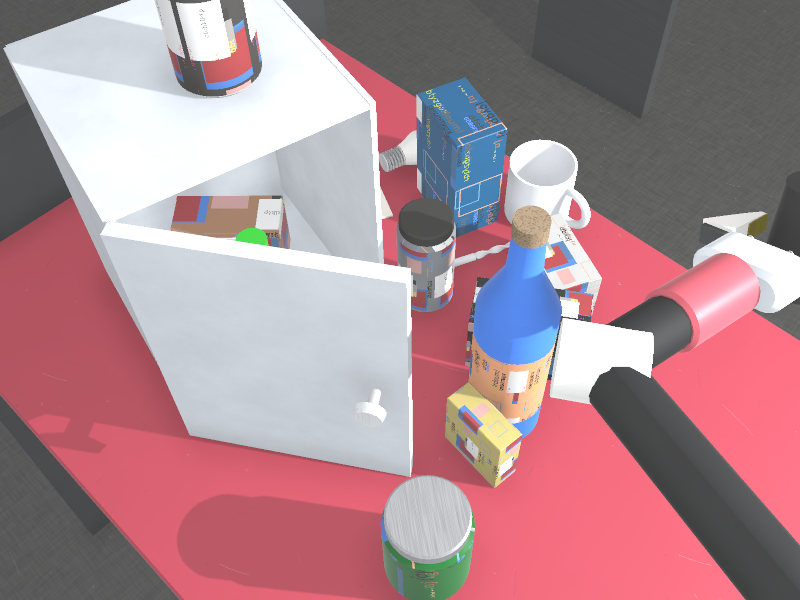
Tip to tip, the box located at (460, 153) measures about 18.2 cm.
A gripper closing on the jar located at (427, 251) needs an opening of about 6.0 cm.
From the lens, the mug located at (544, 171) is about 108.8 cm away.
